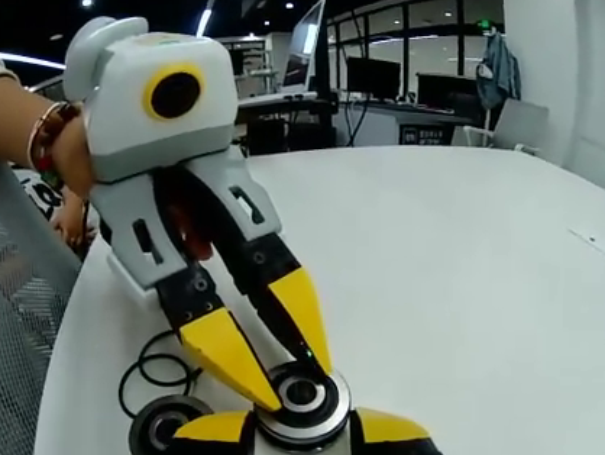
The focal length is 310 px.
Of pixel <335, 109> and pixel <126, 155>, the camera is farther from pixel <335, 109>.
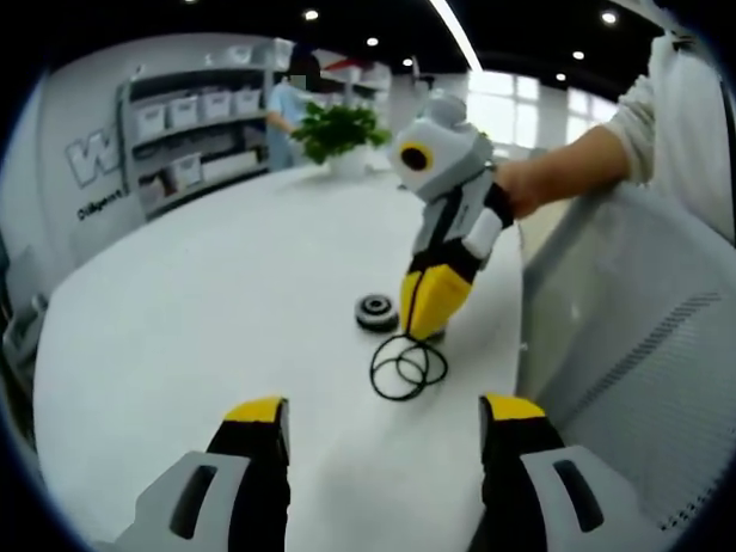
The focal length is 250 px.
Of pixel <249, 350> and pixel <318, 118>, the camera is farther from pixel <318, 118>.
